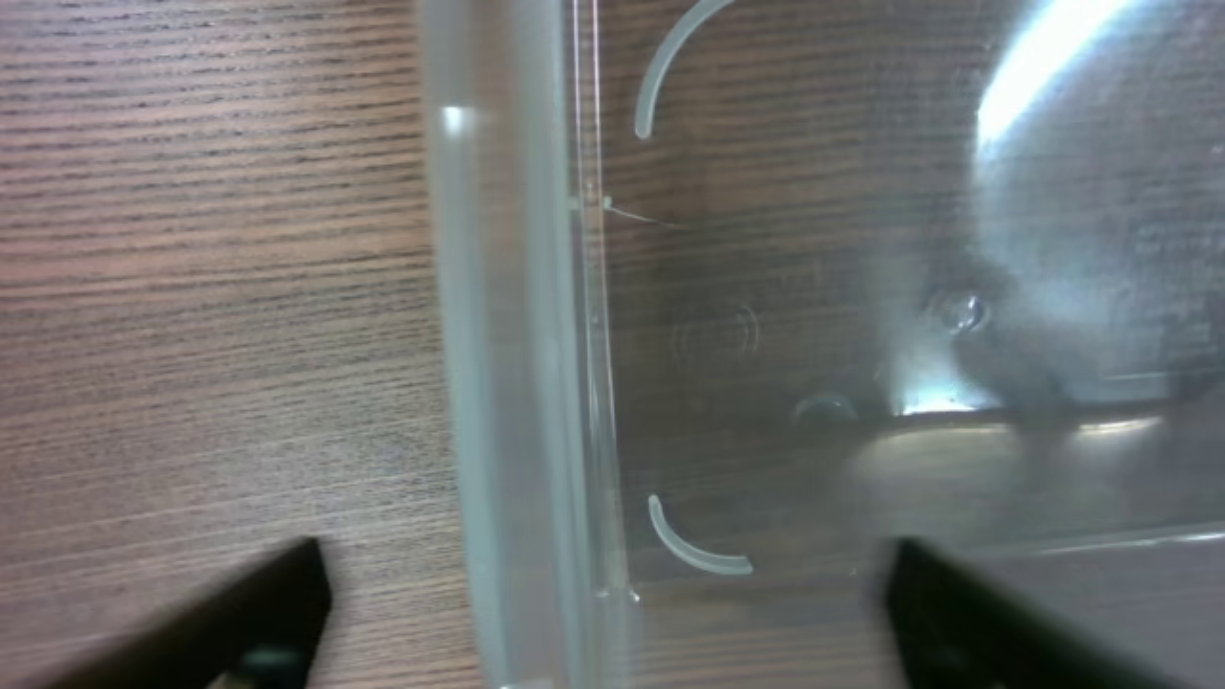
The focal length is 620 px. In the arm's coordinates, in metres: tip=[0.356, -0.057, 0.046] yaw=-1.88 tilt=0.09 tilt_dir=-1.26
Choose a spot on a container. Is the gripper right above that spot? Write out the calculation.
Container: at (831, 221)
Going straight down, the gripper lands at: (592, 390)
Gap right in the image ≈ 0.052 m
Gap up in the image ≈ 0.041 m
Image right, in the arm's axes = (cos(yaw), sin(yaw)) = (cos(-1.88), sin(-1.88)) = (-0.304, -0.953)
Image up, in the arm's axes = (-sin(yaw), cos(yaw)) = (0.953, -0.304)
Move = gap right × image right + gap up × image up = 0.052 × (-0.304, -0.953) + 0.041 × (0.953, -0.304) = (0.023, -0.062) m
New position = tip + move = (0.356, -0.057) + (0.023, -0.062) = (0.379, -0.119) m
Length of the move = √(0.023² + (-0.062)²) = 0.066 m
Lined up (within 0.02 m)? 0.066 ≥ 0.02, so no
